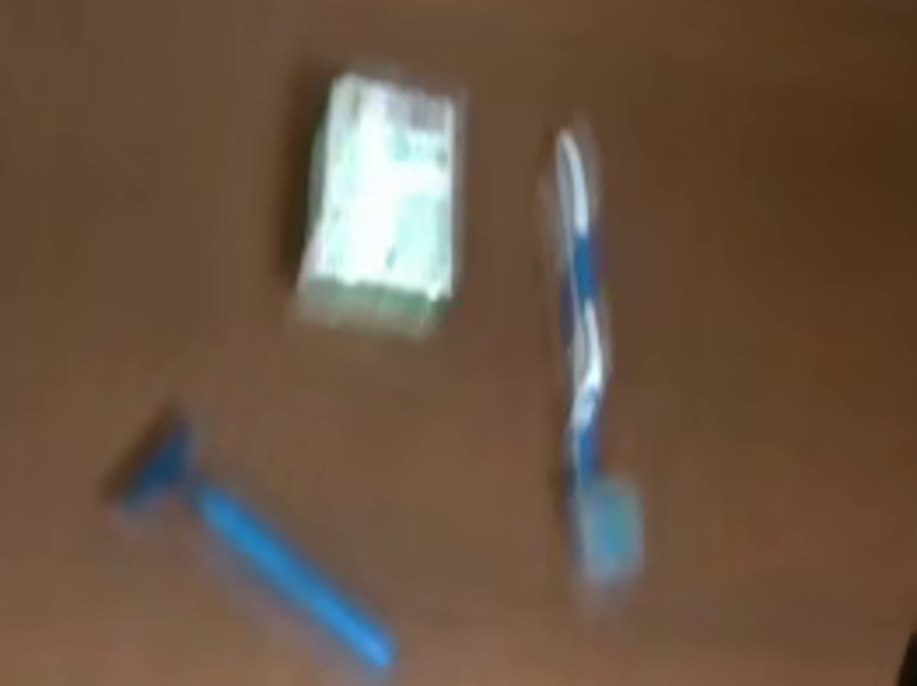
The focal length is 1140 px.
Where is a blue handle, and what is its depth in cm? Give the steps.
Pixel: (250, 537)
Endpoints: (199, 495), (390, 665)
Span in the image = √((390 − 199)² + (665 − 495)²) = 256 px
Actual span ≈ 9.2 cm
Depth = focal length × actual span ÷ span in the image = 1140 × 9.2 ÷ 256 = 41.0 cm
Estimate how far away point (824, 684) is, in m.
0.462
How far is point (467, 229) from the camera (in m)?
0.487
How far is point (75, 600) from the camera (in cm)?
39.3
